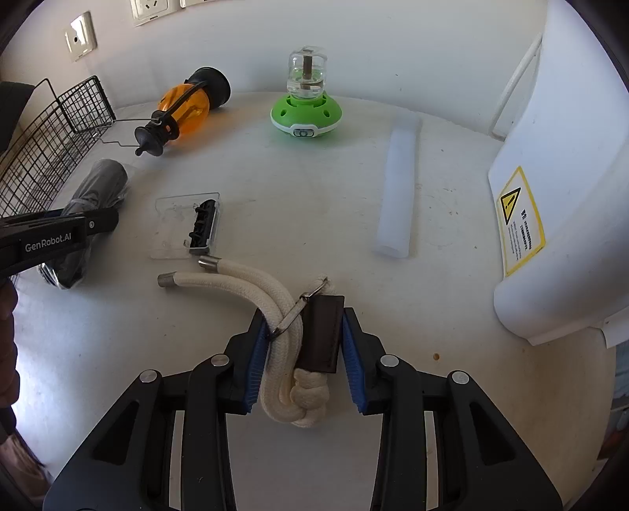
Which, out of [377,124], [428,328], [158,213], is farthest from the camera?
[377,124]

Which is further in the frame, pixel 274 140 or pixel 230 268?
pixel 274 140

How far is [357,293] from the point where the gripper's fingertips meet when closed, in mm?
34

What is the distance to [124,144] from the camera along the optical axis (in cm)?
21.4

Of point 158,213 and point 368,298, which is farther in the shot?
point 158,213

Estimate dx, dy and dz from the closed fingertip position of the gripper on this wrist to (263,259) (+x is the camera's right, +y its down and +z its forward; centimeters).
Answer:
(-2.6, -3.4, 1.6)

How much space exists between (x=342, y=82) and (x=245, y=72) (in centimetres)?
12.2

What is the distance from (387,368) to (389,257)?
0.281 feet

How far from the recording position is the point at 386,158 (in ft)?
0.618

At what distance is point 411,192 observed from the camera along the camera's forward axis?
6.45 inches

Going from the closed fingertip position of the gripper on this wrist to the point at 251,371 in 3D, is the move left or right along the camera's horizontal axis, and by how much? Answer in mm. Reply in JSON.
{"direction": "left", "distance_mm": 19}

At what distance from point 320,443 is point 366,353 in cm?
6.4

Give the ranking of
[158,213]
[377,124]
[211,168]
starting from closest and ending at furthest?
[158,213] → [211,168] → [377,124]

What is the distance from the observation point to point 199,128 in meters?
0.215

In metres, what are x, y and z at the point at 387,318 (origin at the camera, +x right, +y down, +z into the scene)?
(0.047, 0.036, 0.128)

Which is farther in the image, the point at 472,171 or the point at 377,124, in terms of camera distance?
the point at 377,124

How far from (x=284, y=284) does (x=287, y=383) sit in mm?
56

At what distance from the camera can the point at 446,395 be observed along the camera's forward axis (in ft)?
0.198

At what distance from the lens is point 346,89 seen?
0.240 metres

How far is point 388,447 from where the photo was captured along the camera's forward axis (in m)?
0.043

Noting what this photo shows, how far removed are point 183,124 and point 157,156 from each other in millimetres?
40

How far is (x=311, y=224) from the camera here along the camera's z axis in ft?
0.515

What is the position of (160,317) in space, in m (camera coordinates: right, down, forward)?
(-0.088, 0.038, 0.128)

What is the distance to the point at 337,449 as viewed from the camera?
0.312 ft

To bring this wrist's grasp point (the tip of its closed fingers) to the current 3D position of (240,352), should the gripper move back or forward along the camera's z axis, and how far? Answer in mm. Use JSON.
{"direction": "back", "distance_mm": 46}

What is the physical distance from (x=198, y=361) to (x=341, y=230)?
11.8 cm

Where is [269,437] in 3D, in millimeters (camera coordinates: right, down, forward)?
(-18, 94, 99)
